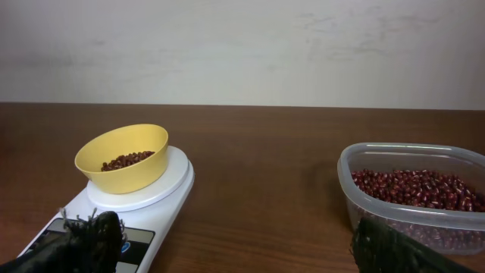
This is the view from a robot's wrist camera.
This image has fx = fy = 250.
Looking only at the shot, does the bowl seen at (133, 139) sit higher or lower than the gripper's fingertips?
The bowl seen at (133, 139) is higher in the shot.
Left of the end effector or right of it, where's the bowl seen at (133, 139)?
From what I can see, left.
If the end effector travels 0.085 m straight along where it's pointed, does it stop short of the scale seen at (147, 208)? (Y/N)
Y.
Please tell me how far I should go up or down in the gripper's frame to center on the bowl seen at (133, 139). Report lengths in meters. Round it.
It's 0.09 m down.
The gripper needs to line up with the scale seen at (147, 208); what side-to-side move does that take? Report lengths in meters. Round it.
My estimate is 0.12 m to the left.
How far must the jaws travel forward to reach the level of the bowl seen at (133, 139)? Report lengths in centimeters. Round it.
27 cm.
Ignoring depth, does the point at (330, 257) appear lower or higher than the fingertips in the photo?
The point at (330, 257) is lower in the photo.
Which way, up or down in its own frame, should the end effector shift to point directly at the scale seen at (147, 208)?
You'd move down.
